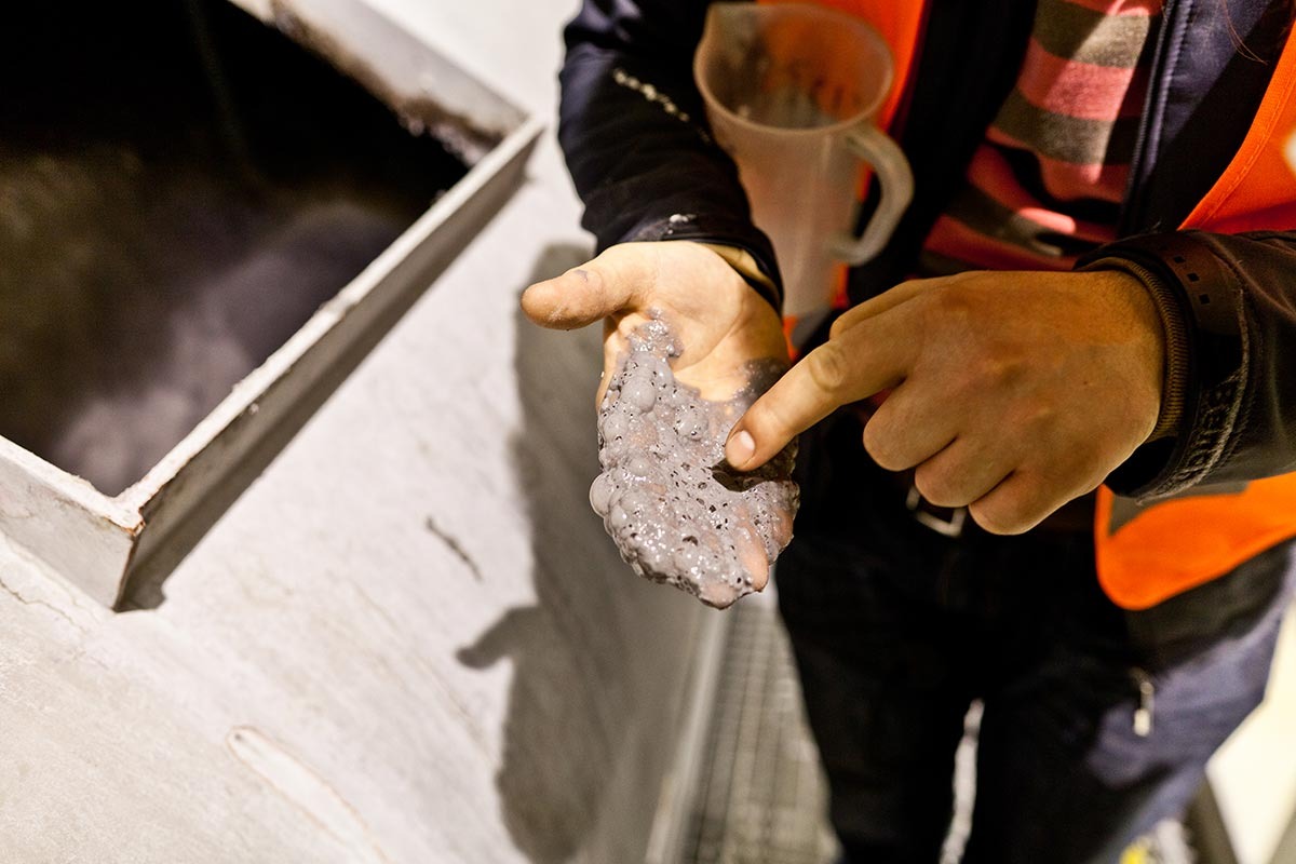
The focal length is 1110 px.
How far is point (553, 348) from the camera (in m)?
0.811
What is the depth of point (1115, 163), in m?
0.564
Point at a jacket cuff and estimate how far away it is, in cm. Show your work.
Location: (1199, 356)
Edges: (1184, 232), (1188, 486)
Size in pixels = sqrt((1188 - 1184)^2 + (486 - 232)^2) = 254 px
Actual size: about 10.6 cm
Depth = focal length * actual size / size in pixels = 1110 * 10.6 / 254 = 46.3 cm
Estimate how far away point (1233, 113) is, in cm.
50.6
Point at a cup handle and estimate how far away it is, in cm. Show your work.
Location: (888, 200)
Edges: (866, 260), (886, 134)
Size in pixels = sqrt((886 - 866)^2 + (260 - 134)^2) = 128 px
Actual size: about 6.9 cm
Depth = focal length * actual size / size in pixels = 1110 * 6.9 / 128 = 59.8 cm
